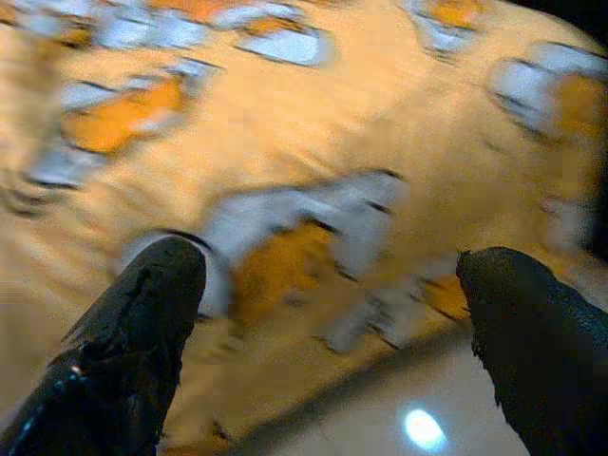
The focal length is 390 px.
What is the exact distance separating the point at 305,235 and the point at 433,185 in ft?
0.575

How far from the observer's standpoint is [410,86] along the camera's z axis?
1.579ft

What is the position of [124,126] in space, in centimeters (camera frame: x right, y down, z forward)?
(-17.1, -9.5, 37.1)

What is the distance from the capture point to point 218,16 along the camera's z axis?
1.816 feet

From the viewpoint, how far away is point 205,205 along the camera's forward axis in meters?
0.359

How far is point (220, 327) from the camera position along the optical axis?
403mm

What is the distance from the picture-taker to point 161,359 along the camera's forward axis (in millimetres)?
71

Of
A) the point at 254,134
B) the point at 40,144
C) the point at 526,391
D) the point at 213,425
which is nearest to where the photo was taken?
the point at 526,391

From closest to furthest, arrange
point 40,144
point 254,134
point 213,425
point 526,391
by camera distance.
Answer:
point 526,391
point 40,144
point 254,134
point 213,425

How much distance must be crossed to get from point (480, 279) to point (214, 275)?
31.1 cm

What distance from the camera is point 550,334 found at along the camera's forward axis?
0.225 feet

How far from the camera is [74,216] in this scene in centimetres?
32.4

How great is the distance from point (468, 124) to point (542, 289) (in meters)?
0.464

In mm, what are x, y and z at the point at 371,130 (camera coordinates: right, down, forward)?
(79, -107, 436)

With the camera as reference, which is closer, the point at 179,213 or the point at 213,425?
the point at 179,213

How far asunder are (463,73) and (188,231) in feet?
1.352

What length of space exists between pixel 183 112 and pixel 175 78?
0.226 ft

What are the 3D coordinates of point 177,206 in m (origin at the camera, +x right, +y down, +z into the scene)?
(-0.114, -0.017, 0.352)

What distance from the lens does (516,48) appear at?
0.555 metres

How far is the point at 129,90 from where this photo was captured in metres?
0.414

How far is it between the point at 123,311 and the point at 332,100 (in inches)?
16.55

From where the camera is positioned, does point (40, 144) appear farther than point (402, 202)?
No

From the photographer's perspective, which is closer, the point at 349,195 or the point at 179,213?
the point at 179,213
